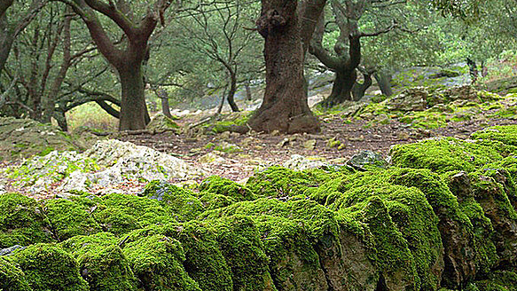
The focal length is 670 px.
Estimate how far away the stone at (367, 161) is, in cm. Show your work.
Endpoints: (345, 162), (387, 157)
Actual size ≈ 34.8 cm
Size in the image = √((387 − 345)² + (162 − 157)²) = 42 px
Depth = focal length × actual size ÷ size in the image = 670 × 34.8 ÷ 42 = 555.1 cm
